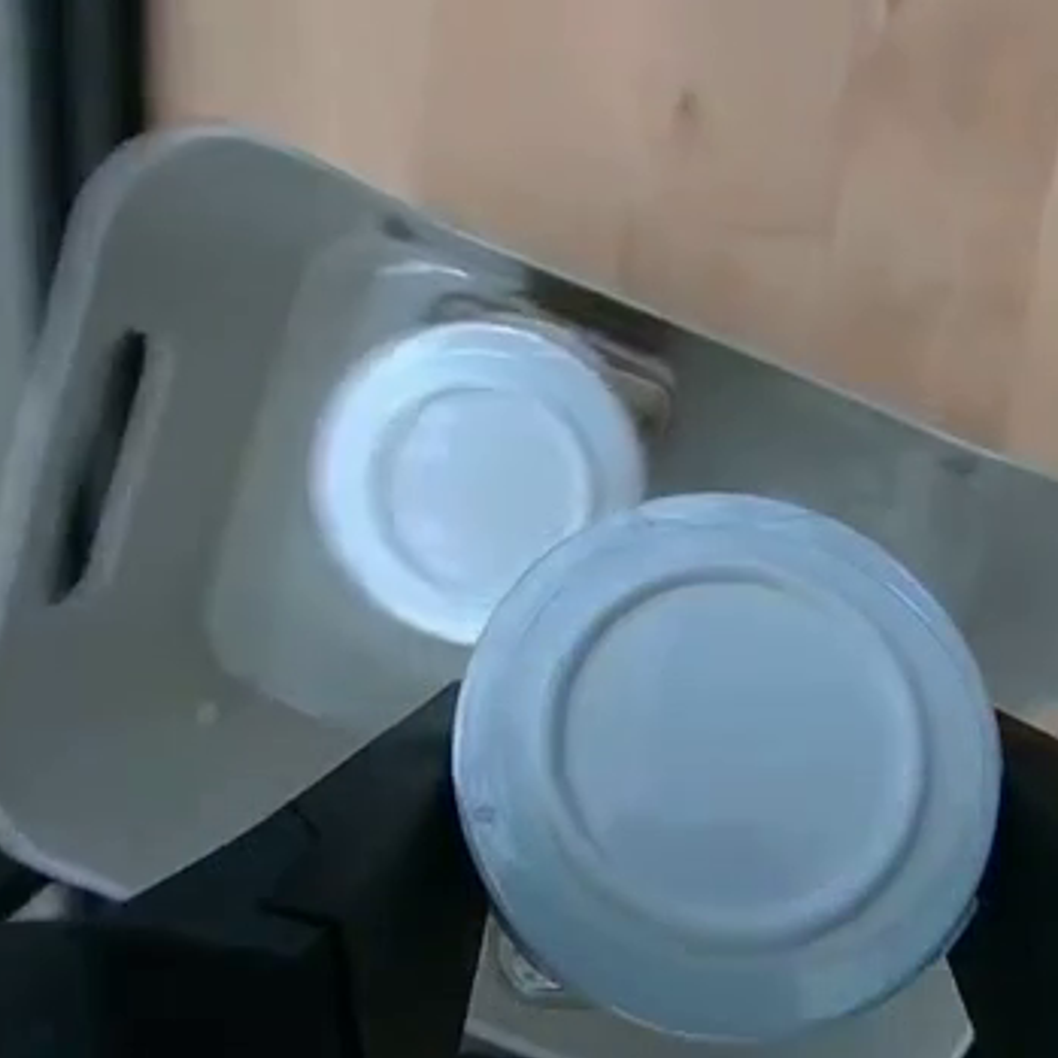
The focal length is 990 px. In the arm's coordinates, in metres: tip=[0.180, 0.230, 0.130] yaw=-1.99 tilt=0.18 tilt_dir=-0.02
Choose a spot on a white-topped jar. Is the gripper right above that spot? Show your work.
White-topped jar: at (723, 756)
Where the gripper would land: (710, 727)
Error right in the picture ≈ 0.001 m
Error up in the picture ≈ 0.009 m, after correcting for the viewing angle (in raw pixels, the point is below the landing spot)
Picture right, in the arm's axes = (cos(yaw), sin(yaw)) = (cos(-1.99), sin(-1.99)) = (-0.407, -0.913)
Picture up, in the arm's axes = (-sin(yaw), cos(yaw)) = (0.913, -0.407)
Move = error right * picture right + error up * picture up = 0.001 * (-0.407, -0.913) + 0.009 * (0.913, -0.407) = (0.008, -0.005) m
New position = tip + move = (0.180, 0.230) + (0.008, -0.005) = (0.188, 0.225) m
Distance to move = sqrt(0.008^2 + (-0.005)^2) = 0.009 m
Lined up (within 0.02 m)? 0.009 < 0.02, so yes
